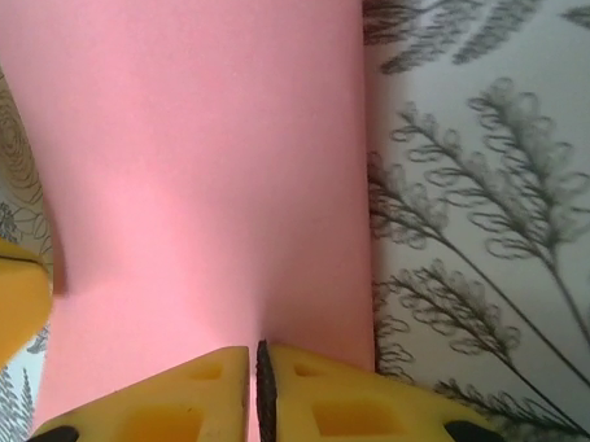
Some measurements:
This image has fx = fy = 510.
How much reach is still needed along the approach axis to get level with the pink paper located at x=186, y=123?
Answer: Approximately 1.3 cm.
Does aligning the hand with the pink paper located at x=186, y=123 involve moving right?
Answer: Nope
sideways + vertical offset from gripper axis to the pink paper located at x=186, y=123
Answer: Left 1.3 cm; up 4.3 cm.
